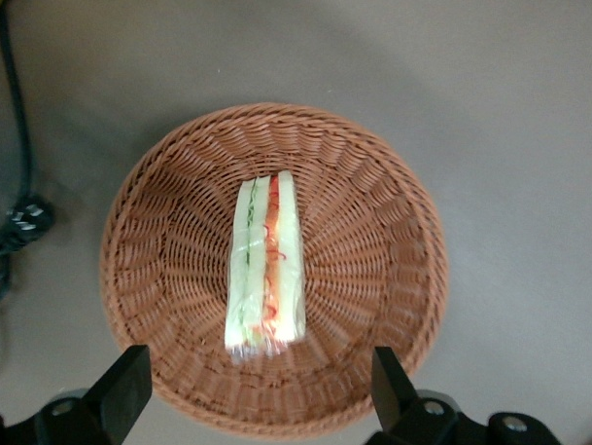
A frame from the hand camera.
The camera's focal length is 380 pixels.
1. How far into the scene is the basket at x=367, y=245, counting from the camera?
It's about 35.2 centimeters away.
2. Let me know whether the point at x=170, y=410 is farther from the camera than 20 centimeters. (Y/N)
Y
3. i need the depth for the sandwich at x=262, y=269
The sandwich at x=262, y=269 sits about 28.1 centimeters away.
